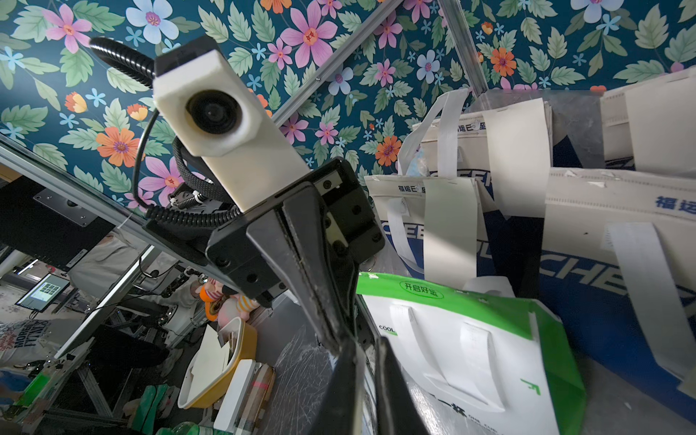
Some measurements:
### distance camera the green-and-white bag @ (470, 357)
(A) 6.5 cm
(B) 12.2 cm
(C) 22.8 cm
C

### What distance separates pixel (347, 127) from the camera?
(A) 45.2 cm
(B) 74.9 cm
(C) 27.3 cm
B

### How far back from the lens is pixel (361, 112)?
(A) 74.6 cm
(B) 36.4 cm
A

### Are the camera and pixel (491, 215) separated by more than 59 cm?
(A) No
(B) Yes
A

